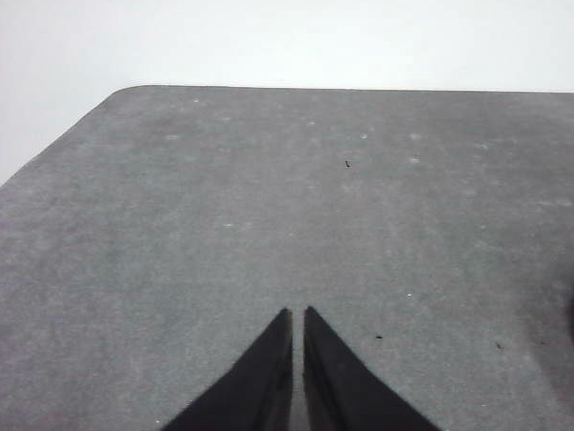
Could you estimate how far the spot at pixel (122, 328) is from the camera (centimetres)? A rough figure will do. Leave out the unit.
28
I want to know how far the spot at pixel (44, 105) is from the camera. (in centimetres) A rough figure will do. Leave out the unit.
73
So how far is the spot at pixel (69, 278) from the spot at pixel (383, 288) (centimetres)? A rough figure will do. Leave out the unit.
22
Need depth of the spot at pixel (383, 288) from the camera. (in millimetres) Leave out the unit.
306
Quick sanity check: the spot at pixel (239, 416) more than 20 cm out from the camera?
no
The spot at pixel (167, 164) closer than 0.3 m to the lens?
no
